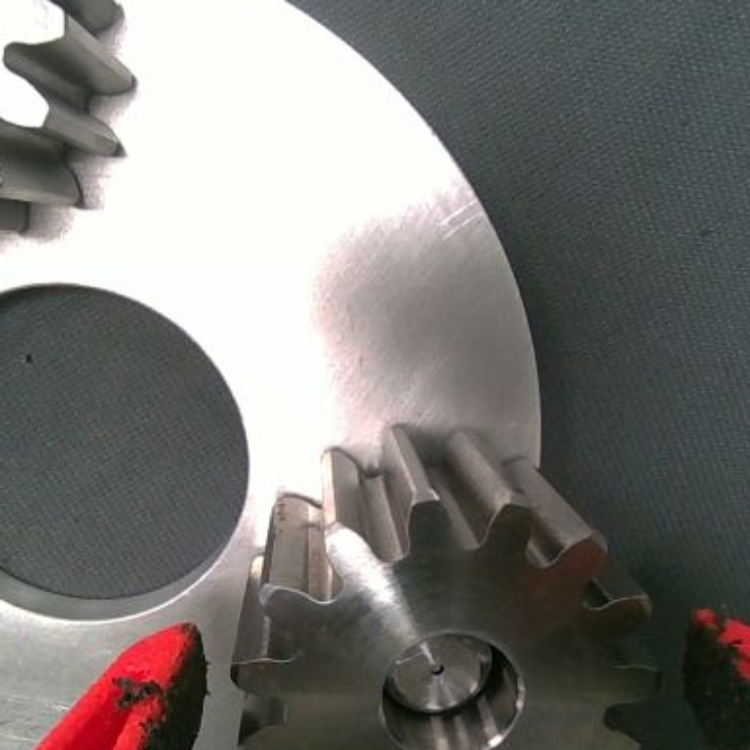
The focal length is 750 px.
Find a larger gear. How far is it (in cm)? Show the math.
Position in the image: (434, 655)
Edge pixels: (245, 611), (654, 691)
Apparent size = √((654 - 245)² + (691 - 611)²) = 417 px
Real size ≈ 5.0 cm
Distance = focal length × real size / apparent size = 750 × 5.0 / 417 = 9.0 cm
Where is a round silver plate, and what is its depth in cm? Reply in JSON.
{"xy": [286, 211], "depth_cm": 10.1}
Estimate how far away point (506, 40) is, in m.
0.104
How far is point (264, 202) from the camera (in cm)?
10.0
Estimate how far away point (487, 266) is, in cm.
10.5
